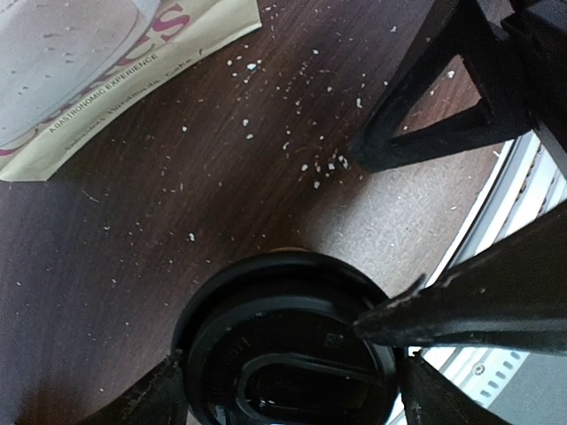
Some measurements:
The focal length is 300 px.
For pixel (110, 342) and pixel (417, 93), whose distance to the camera is larger?
pixel (110, 342)

What's the distance to pixel (490, 89) from the camera position in cm?
8

Less than 30 cm between the lens and pixel (362, 240)?
yes

What's the camera's distance to pixel (459, 73) in cm?
18

If I'm looking through this camera, how far away is pixel (524, 206) in cm?
19

